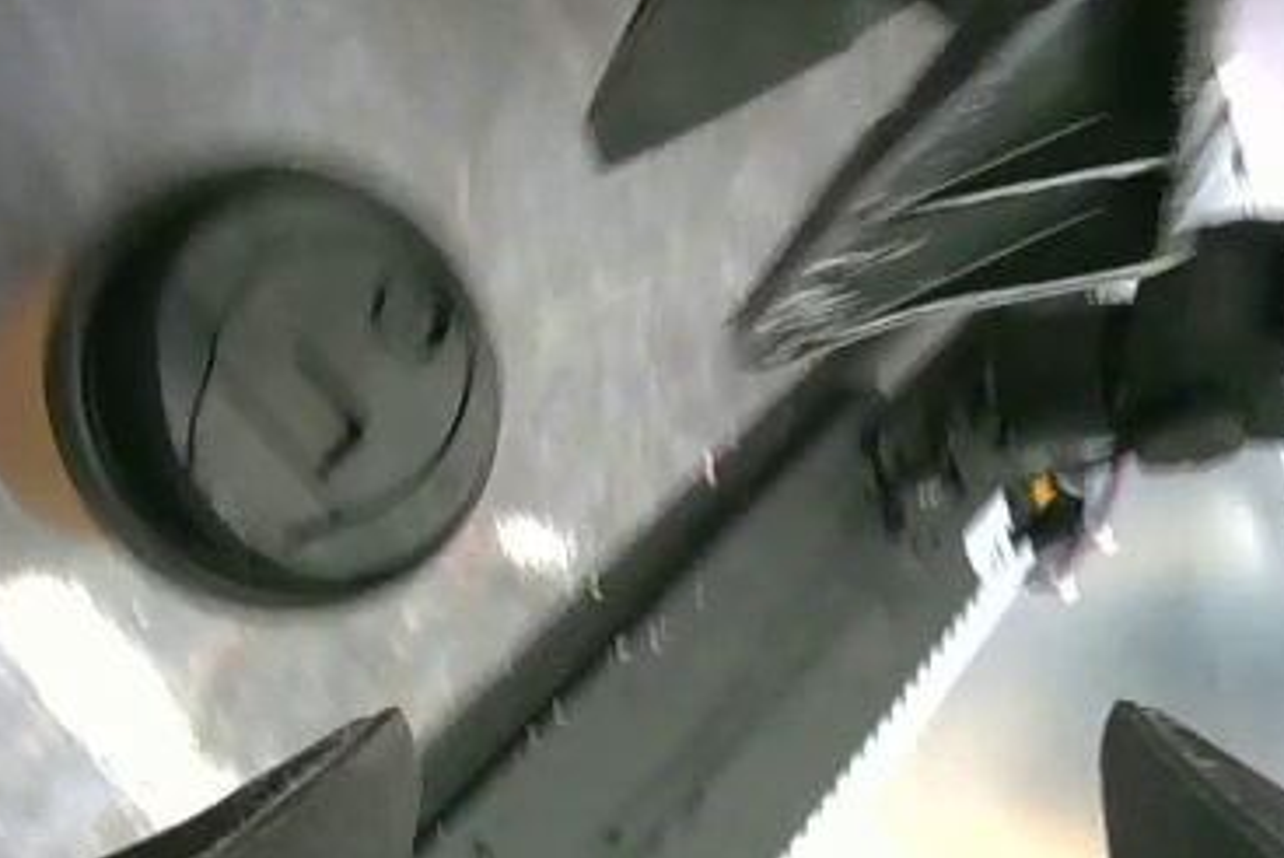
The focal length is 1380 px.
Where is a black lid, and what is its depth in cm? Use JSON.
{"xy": [271, 355], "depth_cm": 24.5}
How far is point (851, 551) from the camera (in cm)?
54.1
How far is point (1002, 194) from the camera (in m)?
0.235
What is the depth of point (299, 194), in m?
0.250
